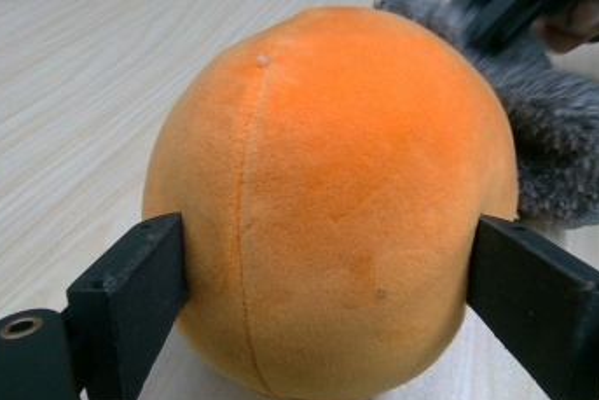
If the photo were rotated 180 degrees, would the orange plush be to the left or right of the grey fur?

right

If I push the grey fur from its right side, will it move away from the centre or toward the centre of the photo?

toward the centre

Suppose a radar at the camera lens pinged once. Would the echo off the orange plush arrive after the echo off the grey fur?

no

